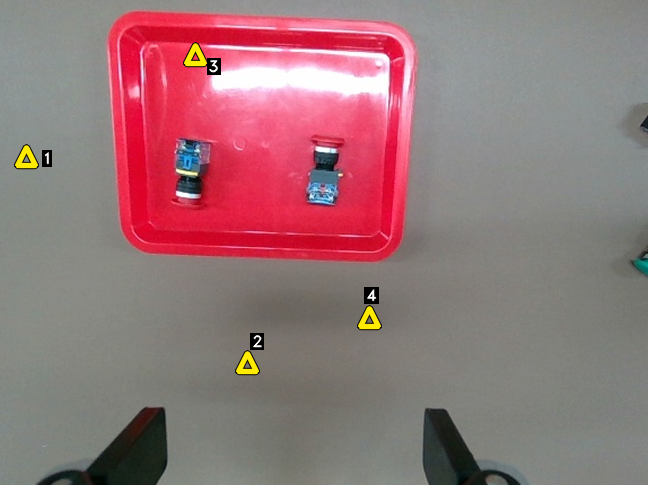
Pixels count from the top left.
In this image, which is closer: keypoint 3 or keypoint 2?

keypoint 3

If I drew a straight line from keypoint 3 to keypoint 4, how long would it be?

~0.379 meters

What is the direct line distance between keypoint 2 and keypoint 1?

~0.371 meters

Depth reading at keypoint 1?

~0.521 meters

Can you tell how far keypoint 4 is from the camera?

~0.570 meters

